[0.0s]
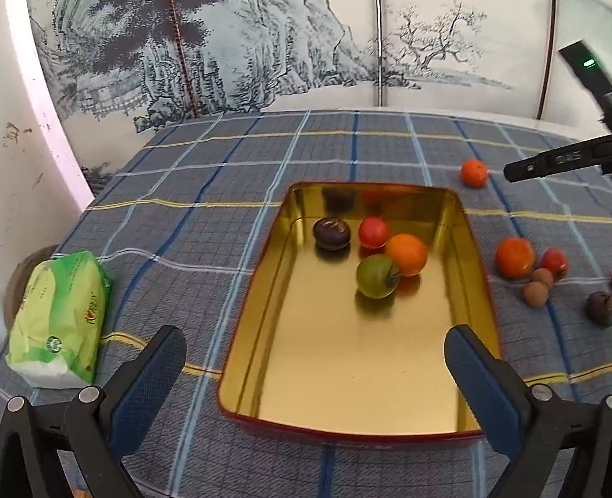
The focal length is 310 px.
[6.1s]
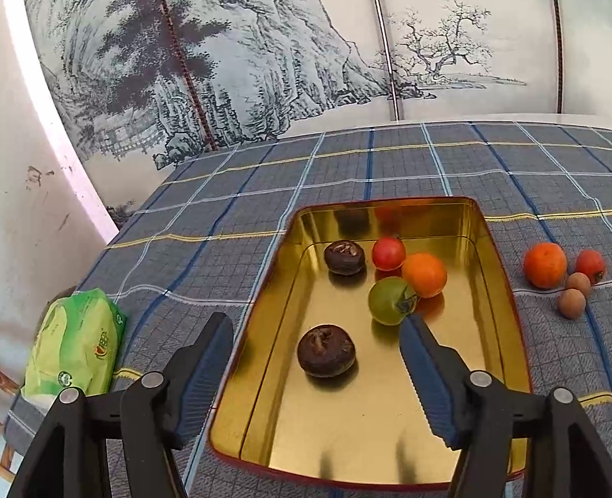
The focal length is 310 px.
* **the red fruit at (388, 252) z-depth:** 261mm
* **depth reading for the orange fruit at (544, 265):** 197mm
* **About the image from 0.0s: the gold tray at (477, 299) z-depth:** 216mm
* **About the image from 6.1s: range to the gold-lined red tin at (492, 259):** 205mm
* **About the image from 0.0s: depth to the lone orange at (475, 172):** 354mm
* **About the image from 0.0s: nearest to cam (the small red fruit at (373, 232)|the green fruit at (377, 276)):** The green fruit
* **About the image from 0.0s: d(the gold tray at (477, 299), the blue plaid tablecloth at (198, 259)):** 274mm
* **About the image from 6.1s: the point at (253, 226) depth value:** 392mm
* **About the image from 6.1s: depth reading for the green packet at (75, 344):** 217mm
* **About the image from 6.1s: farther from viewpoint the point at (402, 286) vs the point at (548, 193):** The point at (548, 193)
